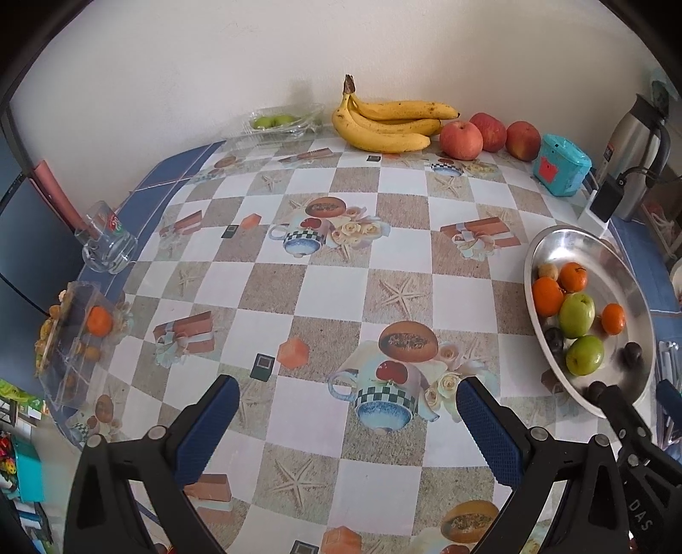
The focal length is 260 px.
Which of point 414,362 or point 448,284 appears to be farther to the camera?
point 448,284

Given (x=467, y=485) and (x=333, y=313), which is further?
(x=333, y=313)

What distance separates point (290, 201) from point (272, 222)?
0.044 m

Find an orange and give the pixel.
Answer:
(99, 320)

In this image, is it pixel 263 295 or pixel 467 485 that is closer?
pixel 467 485

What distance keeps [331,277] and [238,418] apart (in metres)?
0.168

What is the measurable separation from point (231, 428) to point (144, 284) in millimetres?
261

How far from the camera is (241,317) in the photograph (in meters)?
0.259

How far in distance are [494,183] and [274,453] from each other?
1.442 ft

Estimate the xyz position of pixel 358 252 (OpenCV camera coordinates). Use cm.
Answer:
(1.4, -5.3, 28.4)

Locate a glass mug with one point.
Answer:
(107, 243)

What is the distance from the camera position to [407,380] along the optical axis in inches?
8.25

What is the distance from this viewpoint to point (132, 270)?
0.326 m

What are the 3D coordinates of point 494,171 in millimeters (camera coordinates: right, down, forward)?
(243, -211, 339)

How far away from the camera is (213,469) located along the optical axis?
182 mm

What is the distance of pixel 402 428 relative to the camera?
19.1cm

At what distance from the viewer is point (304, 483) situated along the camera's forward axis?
0.175m

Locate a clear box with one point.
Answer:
(75,337)

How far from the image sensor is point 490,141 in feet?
1.137

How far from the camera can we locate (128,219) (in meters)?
0.417
